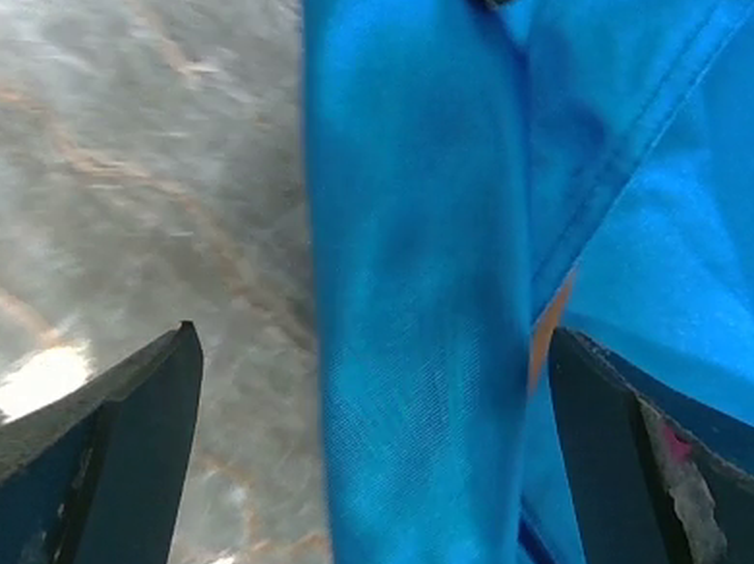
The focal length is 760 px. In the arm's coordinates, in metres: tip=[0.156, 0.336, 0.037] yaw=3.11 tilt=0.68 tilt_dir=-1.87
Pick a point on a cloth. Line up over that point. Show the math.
Cloth: at (731, 114)
Where the gripper would land: (368, 339)
Offset right in the image ~ 0.093 m
Offset up in the image ~ 0.044 m
Image right, in the arm's axes = (cos(yaw), sin(yaw)) = (cos(3.11), sin(3.11)) = (-1.000, 0.032)
Image up, in the arm's axes = (-sin(yaw), cos(yaw)) = (-0.032, -1.000)
Move = offset right * image right + offset up * image up = 0.093 * (-1.000, 0.032) + 0.044 * (-0.032, -1.000) = (-0.094, -0.041) m
Target = tip + move = (0.156, 0.336) + (-0.094, -0.041) = (0.062, 0.295) m
Distance to move = sqrt((-0.094)**2 + (-0.041)**2) = 0.103 m
Already lined up (within 0.02 m)? 0.103 >= 0.02, so no
